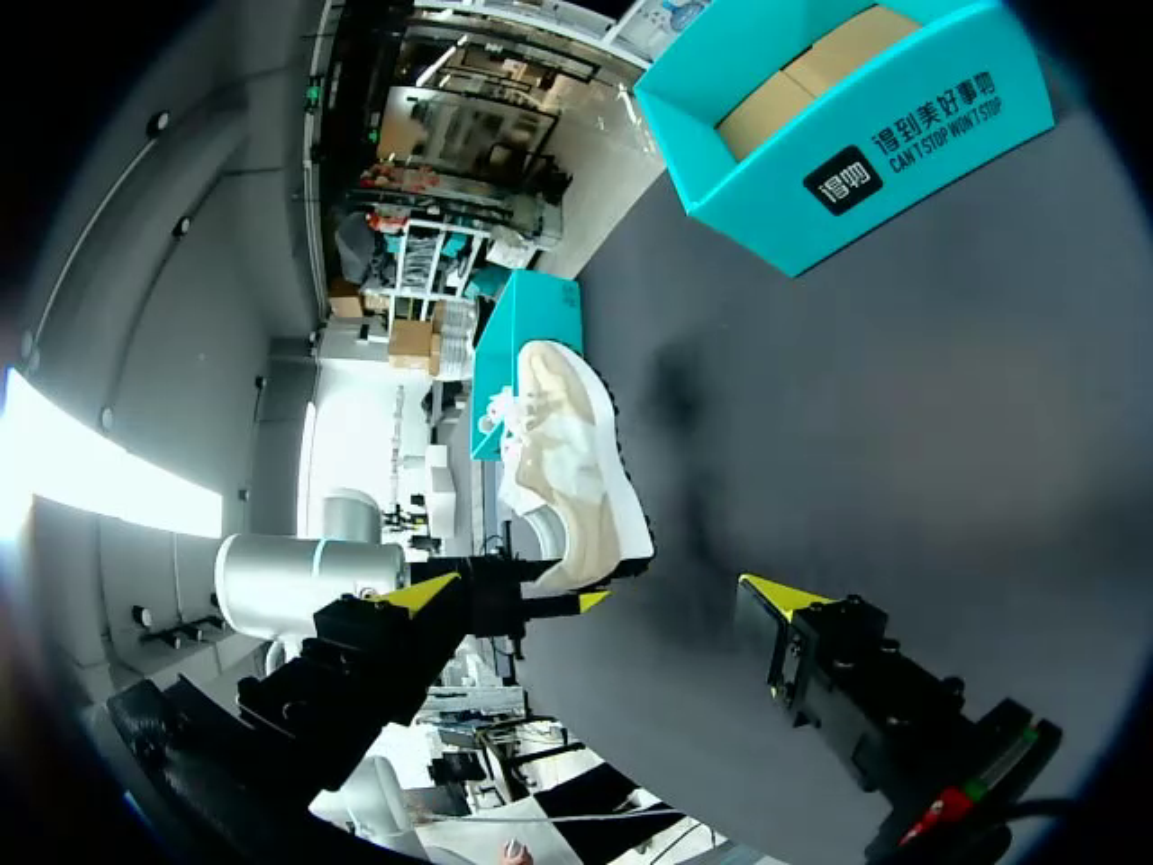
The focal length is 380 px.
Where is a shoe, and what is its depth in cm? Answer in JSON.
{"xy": [559, 446], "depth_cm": 37.0}
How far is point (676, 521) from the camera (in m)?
0.447
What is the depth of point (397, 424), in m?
3.880
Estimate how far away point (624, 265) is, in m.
0.585
